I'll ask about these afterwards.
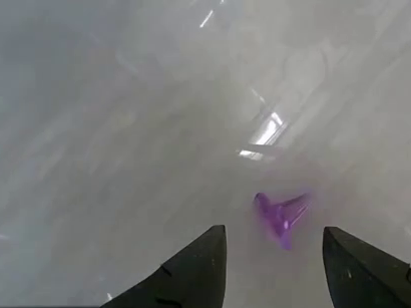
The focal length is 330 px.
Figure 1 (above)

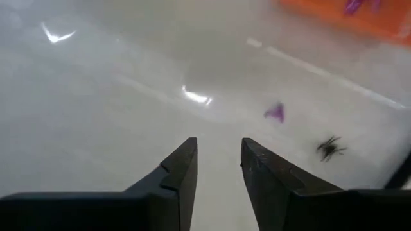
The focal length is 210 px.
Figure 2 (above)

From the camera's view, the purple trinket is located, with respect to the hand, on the right.
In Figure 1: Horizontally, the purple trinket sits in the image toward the right.
